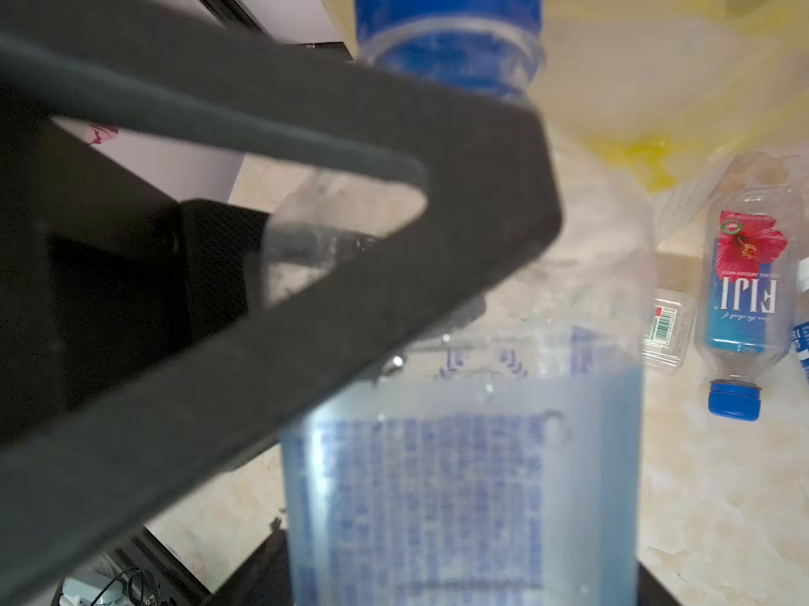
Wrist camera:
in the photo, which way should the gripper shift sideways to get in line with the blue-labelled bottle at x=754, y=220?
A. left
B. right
B
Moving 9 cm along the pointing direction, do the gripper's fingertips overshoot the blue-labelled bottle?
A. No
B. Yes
A
